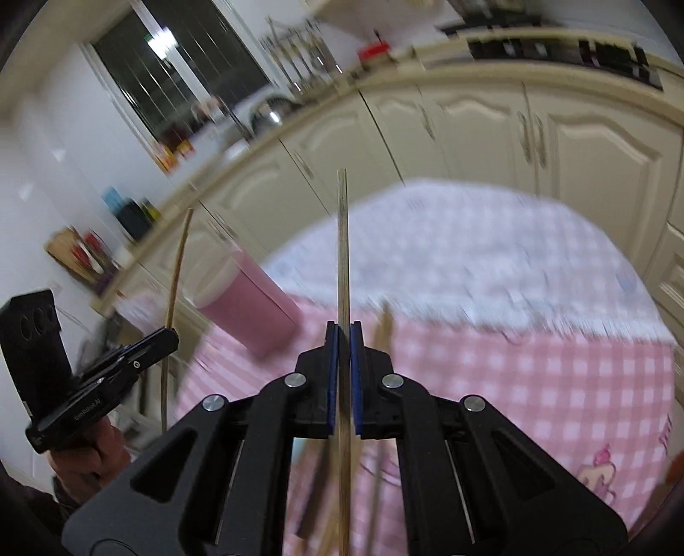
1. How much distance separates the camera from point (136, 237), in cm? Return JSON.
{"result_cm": 109.7}
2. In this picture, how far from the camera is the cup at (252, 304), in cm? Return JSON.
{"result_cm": 24.7}
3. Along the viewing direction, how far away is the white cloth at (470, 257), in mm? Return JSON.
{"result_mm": 241}
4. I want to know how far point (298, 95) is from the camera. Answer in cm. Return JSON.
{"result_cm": 139.9}
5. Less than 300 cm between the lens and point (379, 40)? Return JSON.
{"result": true}
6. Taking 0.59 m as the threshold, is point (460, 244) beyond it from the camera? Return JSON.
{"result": false}
